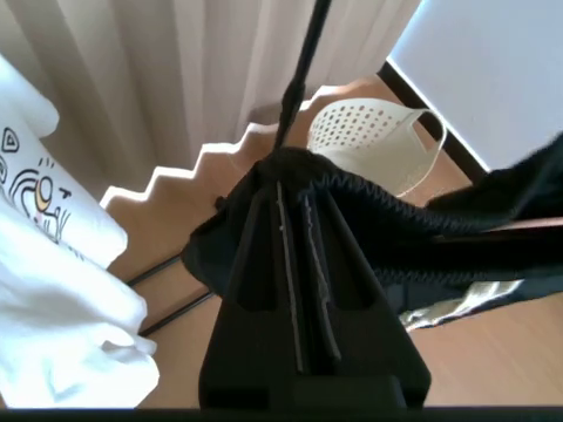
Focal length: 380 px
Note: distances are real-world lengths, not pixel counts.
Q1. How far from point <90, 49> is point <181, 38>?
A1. 20.6 centimetres

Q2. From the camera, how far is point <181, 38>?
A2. 86.3 centimetres

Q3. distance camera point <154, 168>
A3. 133.5 centimetres

